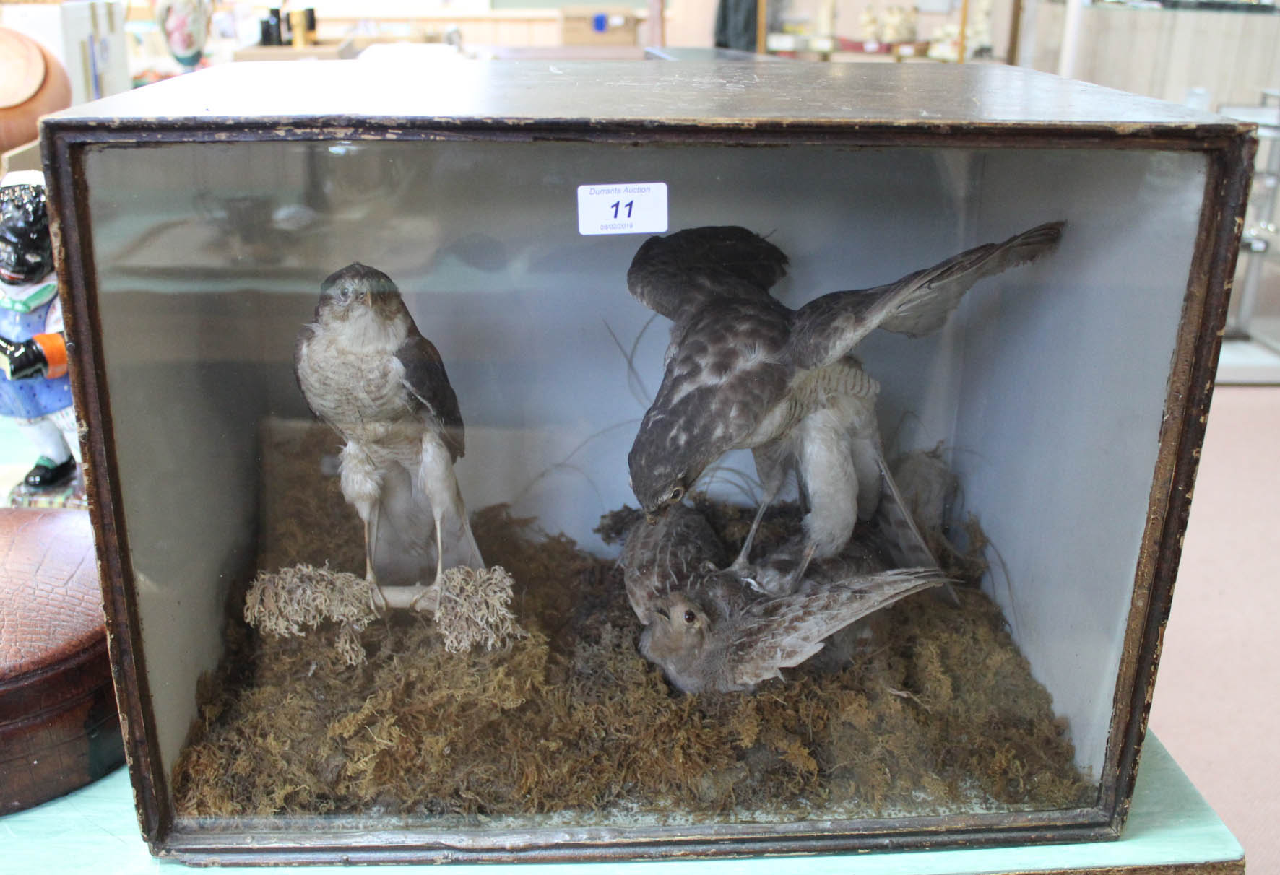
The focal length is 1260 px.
<question>The wooden case frame and the taxidermy bird at <781, 375>: which is further from the camera?</question>
<answer>The taxidermy bird.</answer>
<question>How far is the surface at <622, 725> from me, looking through this camera? (in m)</question>
<answer>Roughly 0.889 metres.</answer>
<question>I'd like the distance from the camera to the surface at <342, 632>. (in m)</question>
<answer>Roughly 0.930 metres.</answer>
<question>Is the surface at <884, 726> out past 1.2 metres from the camera?</question>
<answer>No.</answer>
<question>The surface at <578, 268> — depth? (in m)</question>
<answer>Roughly 0.969 metres.</answer>
